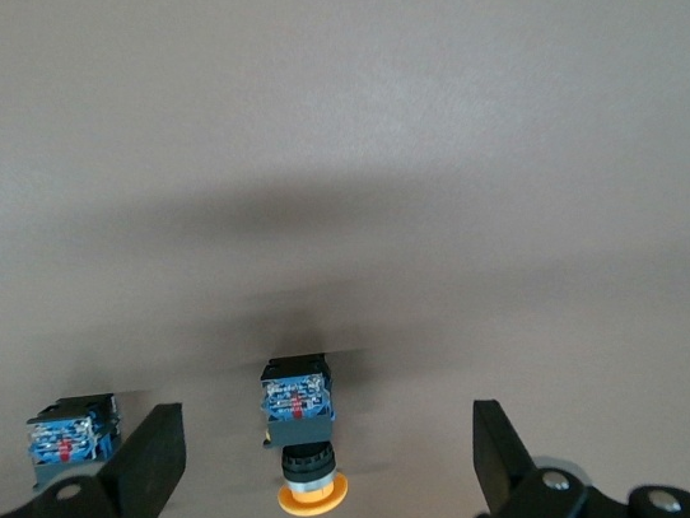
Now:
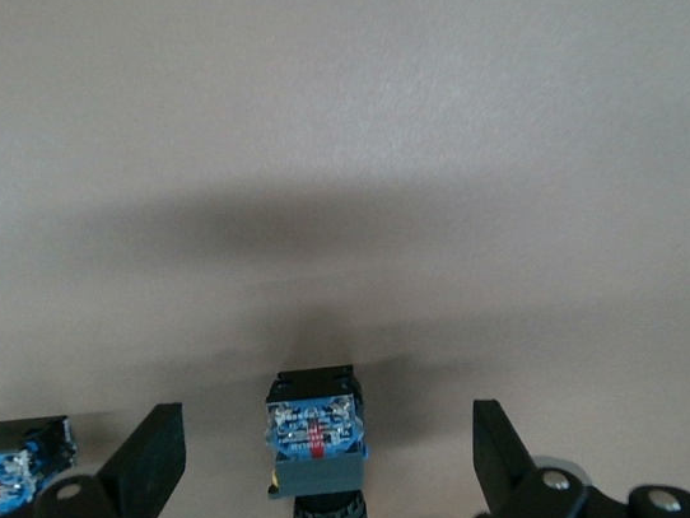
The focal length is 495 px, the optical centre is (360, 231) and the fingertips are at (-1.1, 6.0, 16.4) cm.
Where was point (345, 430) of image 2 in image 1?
[317, 399]
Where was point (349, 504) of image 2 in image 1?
[321, 451]
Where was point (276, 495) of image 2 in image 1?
[269, 446]
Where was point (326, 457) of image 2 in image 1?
[304, 418]
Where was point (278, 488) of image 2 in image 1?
[270, 440]
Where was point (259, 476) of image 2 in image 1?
[256, 434]
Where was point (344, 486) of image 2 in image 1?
[317, 438]
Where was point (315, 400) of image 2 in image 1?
[295, 377]
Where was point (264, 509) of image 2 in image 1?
[260, 456]
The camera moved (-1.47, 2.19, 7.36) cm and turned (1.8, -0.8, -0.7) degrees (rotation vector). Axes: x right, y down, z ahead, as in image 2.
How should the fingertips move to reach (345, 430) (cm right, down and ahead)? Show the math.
Same point in image 1: (317, 399)
Lens distortion: small
With the camera's turn undone = (317, 399) rotated by (-1.8, 0.8, 0.7) degrees = (321, 416)
Shift in x = 321 - 345 = -24 px
Pixels from centre = 321 - 360 = -39 px
Depth = (focal length × move right - pixels from centre × move ahead) / shift = (495 × (-1.47) - (-39) × 7.36) / (-24) = (-727.65 - (-287.04)) / (-24) = -440.61 / (-24) = 18.4 cm
Right of the camera = (x - centre x) × depth / focal length = (345 - 360) × 18.4 / 495 = -0.6 cm
Down from the camera = (y - centre y) × depth / focal length = (430 - 231) × 18.4 / 495 = 7.4 cm
Offset = (right, down, depth) - fingertips = (-0.6, 7.4, 18.4) - (-1.1, 6.0, 16.4) = (0.5, 1.4, 2.0) cm
Would closing now pinch that exact spot? no
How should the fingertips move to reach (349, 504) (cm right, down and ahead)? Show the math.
Same point in image 1: (321, 451)
Lens distortion: small
With the camera's turn undone = (321, 451) rotated by (-1.8, 0.8, 0.7) degrees = (325, 469)
Shift in y = 469 - 504 = -35 px
Pixels from centre = 469 - 231 = 238 px
Depth = (focal length × move down - pixels from centre × move ahead) / shift = (495 × 2.19 - 238 × 7.36) / (-35) = (1084.05 - 1751.68) / (-35) = -667.63 / (-35) = 19.1 cm
Right of the camera ≈ -0.4 cm
Down from the camera ≈ 10.7 cm
Offset = (right, down, depth) - fingertips = (-0.4, 10.7, 19.1) - (-1.1, 6.0, 16.4) = (0.7, 4.7, 2.7) cm
Would closing now pinch that exact spot? no
